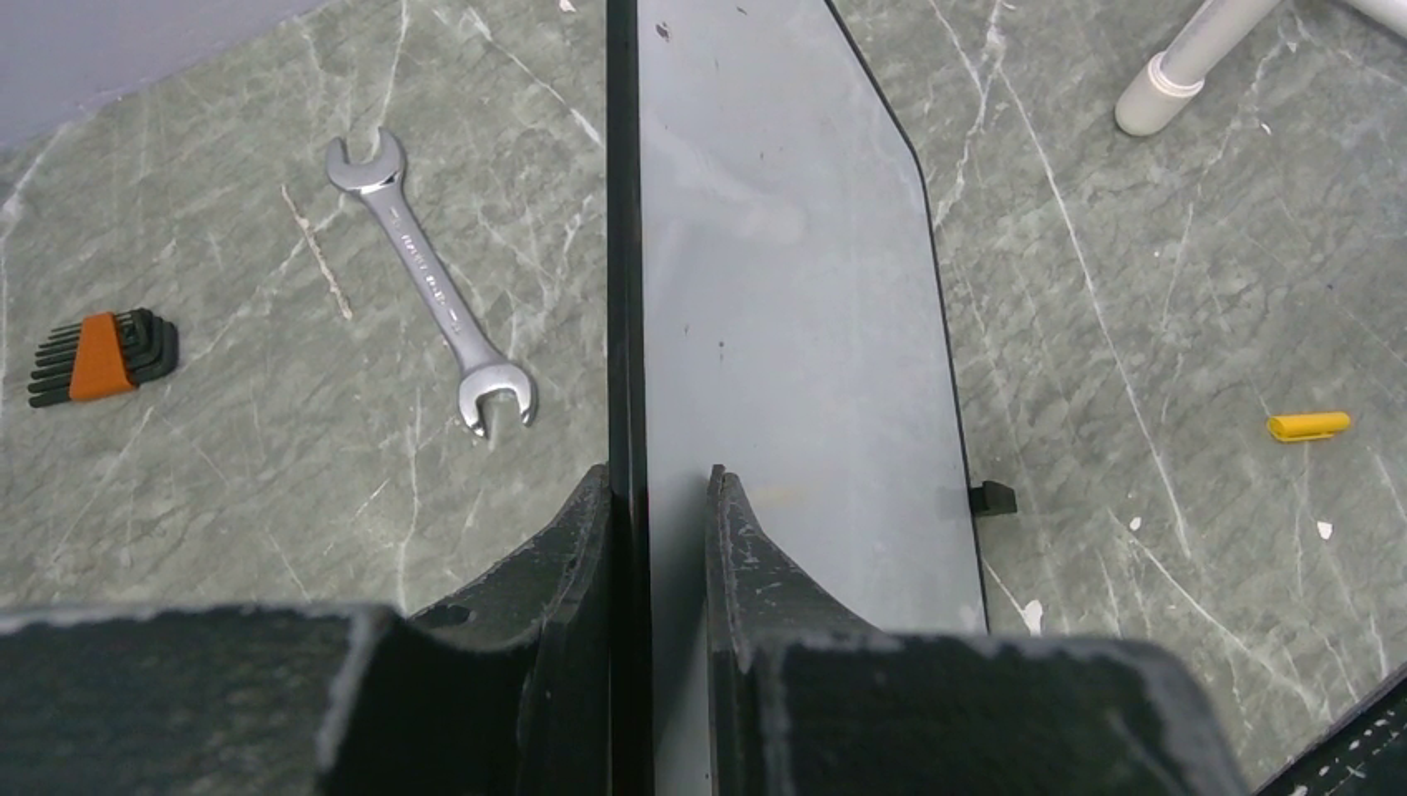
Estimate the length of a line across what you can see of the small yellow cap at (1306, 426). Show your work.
Physical span ≈ 4.4 cm
Edges: (1270, 429), (1349, 424)
Span in pixels = √((1349 − 1270)² + (429 − 424)²) = 79 px
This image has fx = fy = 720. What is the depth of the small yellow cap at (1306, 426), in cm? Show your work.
Distance = focal length × physical span ÷ span in pixels = 720 × 4.4 ÷ 79 = 40.1 cm
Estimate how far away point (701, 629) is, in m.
0.130
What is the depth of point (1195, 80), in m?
0.413
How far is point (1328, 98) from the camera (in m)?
0.476
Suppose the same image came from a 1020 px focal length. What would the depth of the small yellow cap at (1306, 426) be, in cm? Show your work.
Distance = focal length × physical span ÷ span in pixels = 1020 × 4.4 ÷ 79 = 56.8 cm
